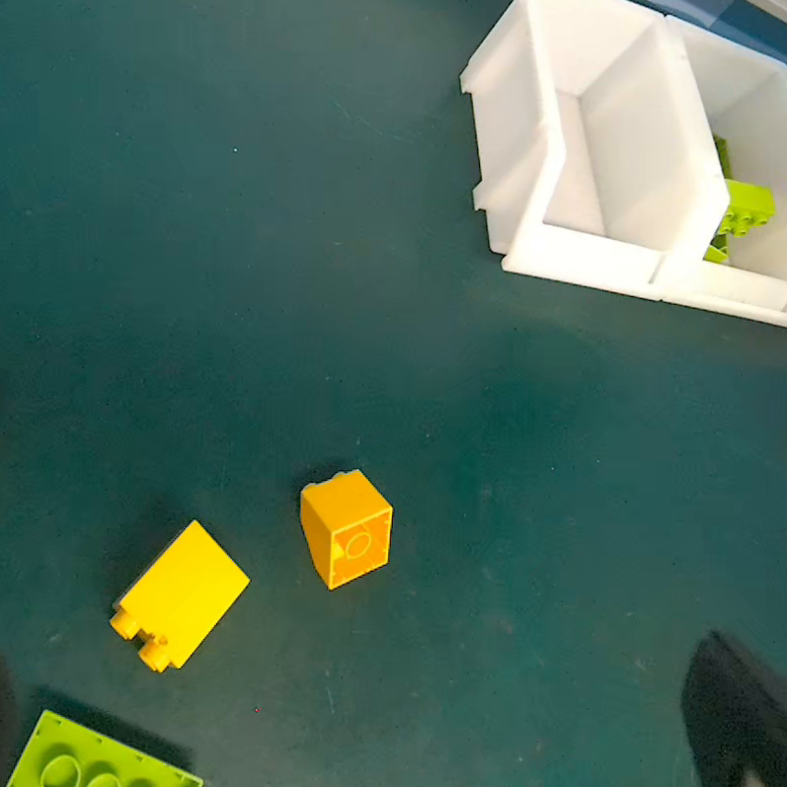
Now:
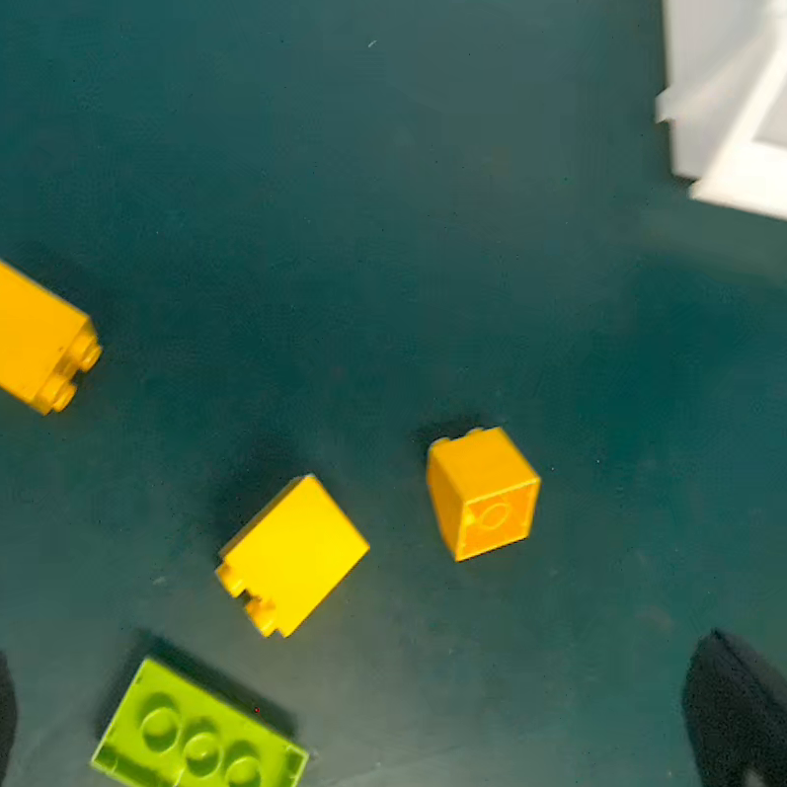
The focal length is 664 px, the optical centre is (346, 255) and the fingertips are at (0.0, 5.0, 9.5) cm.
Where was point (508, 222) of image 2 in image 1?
[357, 295]
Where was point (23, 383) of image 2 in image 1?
out of view
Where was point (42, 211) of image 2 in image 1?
out of view
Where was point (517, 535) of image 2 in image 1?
[380, 561]
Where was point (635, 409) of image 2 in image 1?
[471, 446]
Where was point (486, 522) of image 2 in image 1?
[352, 552]
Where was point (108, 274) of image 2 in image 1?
out of view
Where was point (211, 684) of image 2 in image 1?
[107, 729]
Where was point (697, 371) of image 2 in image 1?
[518, 411]
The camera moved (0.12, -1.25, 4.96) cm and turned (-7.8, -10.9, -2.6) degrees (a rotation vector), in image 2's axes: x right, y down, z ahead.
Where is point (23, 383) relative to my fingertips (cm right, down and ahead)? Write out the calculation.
Match in image 1: out of view, so can't triangulate
Depth by eye ≈ 21.2 cm
Right of the camera ≈ -10.3 cm
Down from the camera ≈ 3.8 cm
From the fingertips = (right, down, depth) - fingertips = (-10.3, 3.8, 21.2) - (0.0, 5.0, 9.5) = (-10.3, -1.2, 11.7) cm
Between the fingers? no
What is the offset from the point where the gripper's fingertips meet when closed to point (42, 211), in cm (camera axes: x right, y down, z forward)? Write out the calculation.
Match in image 1: out of view, so can't triangulate
Depth by eye ≈ 25.7 cm
Right of the camera = (x - centre x) * depth / focal length = (42 - 346) * 25.7 / 664 = -11.8 cm
Down from the camera = (y - centre y) * depth / focal length = (211 - 255) * 25.7 / 664 = -1.7 cm
From the fingertips = (right, down, depth) - fingertips = (-11.8, -1.7, 25.7) - (0.0, 5.0, 9.5) = (-11.8, -6.7, 16.2) cm
Between the fingers? no
